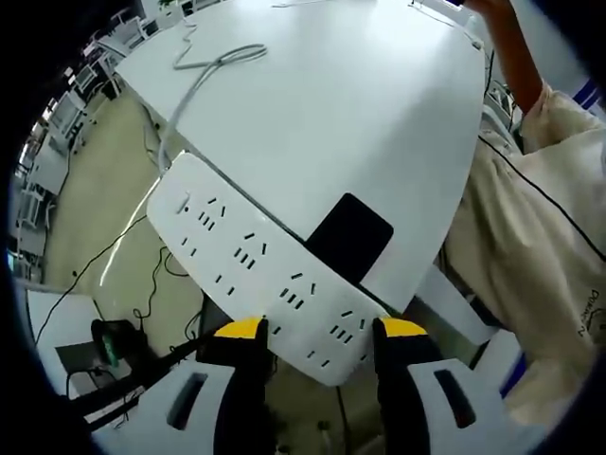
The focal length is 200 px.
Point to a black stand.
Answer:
[114, 341]

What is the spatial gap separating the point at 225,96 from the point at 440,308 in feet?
1.32

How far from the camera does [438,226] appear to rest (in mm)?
156

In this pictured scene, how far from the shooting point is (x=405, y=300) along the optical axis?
0.462 ft

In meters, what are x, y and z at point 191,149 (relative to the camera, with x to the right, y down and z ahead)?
(-0.127, -0.079, 0.161)

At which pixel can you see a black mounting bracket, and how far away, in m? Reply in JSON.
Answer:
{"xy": [348, 237], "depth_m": 0.147}

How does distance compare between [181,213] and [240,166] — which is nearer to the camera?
[181,213]

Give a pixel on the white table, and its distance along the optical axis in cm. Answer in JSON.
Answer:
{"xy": [360, 95], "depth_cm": 18.6}

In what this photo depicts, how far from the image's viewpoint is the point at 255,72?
18.9cm

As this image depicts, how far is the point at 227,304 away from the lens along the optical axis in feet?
0.40

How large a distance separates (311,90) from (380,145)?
100mm

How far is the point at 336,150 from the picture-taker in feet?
0.54

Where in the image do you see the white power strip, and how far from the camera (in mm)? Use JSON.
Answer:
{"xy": [251, 256], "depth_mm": 128}

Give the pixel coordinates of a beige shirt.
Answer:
[530, 256]

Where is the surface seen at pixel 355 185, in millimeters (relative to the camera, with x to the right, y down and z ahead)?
(32, -34, 158)

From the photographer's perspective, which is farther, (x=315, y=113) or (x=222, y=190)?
(x=315, y=113)

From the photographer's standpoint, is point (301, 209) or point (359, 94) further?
point (359, 94)

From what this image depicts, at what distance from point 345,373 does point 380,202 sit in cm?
13.7

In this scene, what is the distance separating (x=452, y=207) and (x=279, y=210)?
0.16 m

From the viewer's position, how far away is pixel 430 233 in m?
0.15

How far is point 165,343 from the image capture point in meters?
0.72

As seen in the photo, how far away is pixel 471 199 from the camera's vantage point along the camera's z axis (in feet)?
0.85
